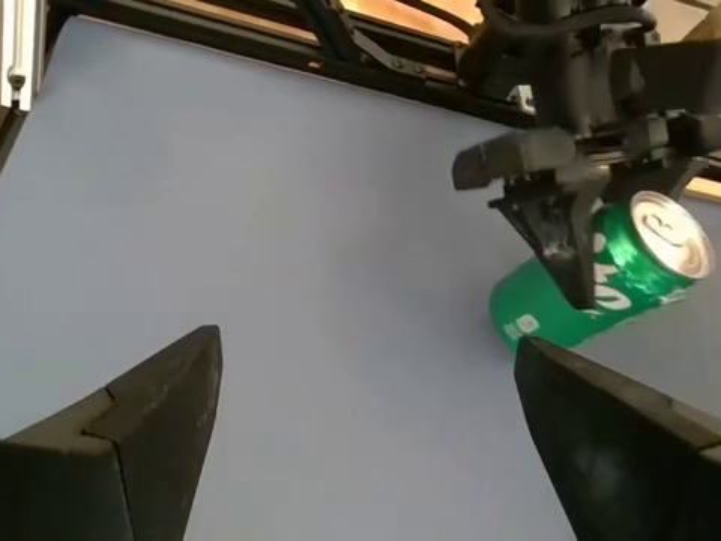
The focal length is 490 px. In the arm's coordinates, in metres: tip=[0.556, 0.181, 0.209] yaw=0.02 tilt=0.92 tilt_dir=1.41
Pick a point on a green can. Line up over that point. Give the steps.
Green can: at (628, 268)
Where the gripper would land: (263, 482)
Gap right in the picture: about 0.169 m
Gap up in the picture: about 0.094 m
Picture right, in the arm's axes = (cos(yaw), sin(yaw)) = (cos(0.02), sin(0.02)) = (1.000, 0.020)
Picture up, in the arm's axes = (-sin(yaw), cos(yaw)) = (-0.020, 1.000)
Move = gap right * picture right + gap up * picture up = 0.169 * (1.000, 0.020) + 0.094 * (-0.020, 1.000) = (0.167, 0.097) m
New position = tip + move = (0.556, 0.181) + (0.167, 0.097) = (0.723, 0.278) m
Length of the move = sqrt(0.167^2 + 0.097^2) = 0.193 m
Lined up already (within 0.02 m)? 0.193 >= 0.02, so no
